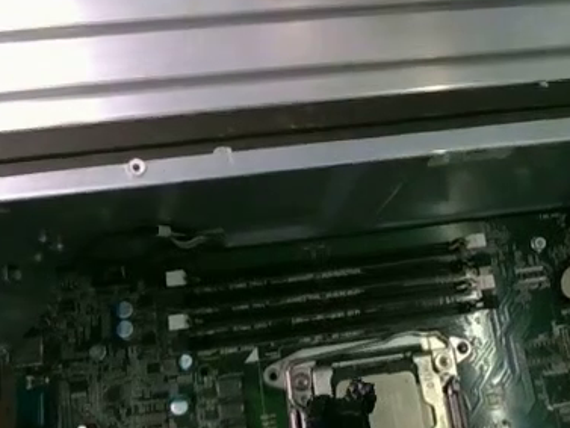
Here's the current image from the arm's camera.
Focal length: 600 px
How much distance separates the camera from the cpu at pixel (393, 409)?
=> ~28.6 centimetres.
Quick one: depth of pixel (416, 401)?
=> ~28.7 centimetres.
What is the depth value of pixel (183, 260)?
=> ~30.2 centimetres.
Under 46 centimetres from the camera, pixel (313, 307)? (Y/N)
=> Y.
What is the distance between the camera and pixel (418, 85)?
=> ~35.1 centimetres.
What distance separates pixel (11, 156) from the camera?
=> ~15.7 centimetres.
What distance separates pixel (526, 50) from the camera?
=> ~35.4 centimetres.
